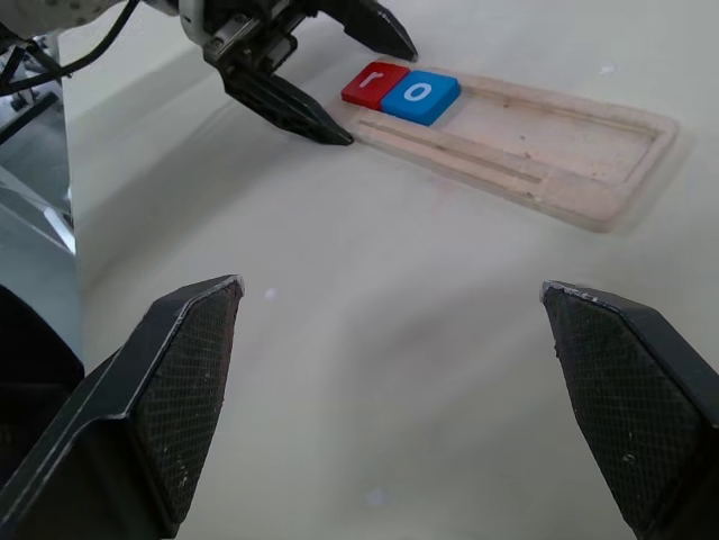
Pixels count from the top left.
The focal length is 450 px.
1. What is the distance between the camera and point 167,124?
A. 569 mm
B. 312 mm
B
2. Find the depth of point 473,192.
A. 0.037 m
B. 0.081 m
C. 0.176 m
C
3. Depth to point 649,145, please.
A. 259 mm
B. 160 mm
B
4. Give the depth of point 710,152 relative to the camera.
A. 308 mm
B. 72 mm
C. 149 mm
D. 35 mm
C
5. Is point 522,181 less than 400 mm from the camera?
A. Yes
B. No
A
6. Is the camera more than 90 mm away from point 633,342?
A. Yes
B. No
B
